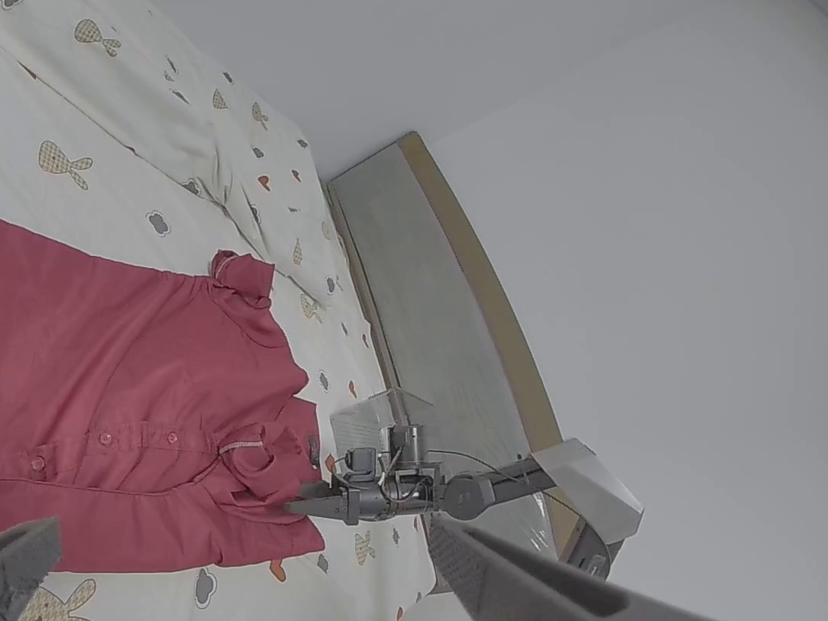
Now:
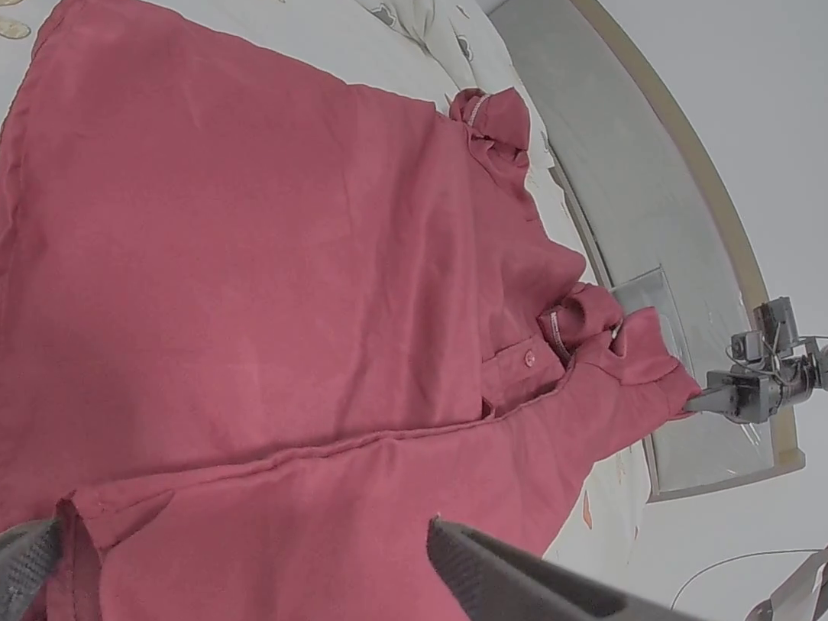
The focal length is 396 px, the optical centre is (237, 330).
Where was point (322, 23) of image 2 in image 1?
[112, 203]
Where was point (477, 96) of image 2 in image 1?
[226, 257]
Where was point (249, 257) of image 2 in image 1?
out of view
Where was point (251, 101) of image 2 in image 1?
[10, 271]
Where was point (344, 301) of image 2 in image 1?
[24, 376]
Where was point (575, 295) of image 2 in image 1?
[268, 403]
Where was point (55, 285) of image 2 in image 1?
out of view
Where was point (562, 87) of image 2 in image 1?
[388, 238]
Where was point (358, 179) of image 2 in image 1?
[63, 316]
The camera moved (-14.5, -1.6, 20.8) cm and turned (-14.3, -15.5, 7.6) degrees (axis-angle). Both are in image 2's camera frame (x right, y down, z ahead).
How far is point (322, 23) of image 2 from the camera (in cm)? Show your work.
Match in image 1: (112, 203)
Lens distortion: too large to triangulate
Estimated depth ≈ 30.3 cm
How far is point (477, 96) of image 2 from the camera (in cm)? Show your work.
Match in image 1: (226, 257)
Lens distortion: too large to triangulate
Estimated depth ≈ 37.3 cm
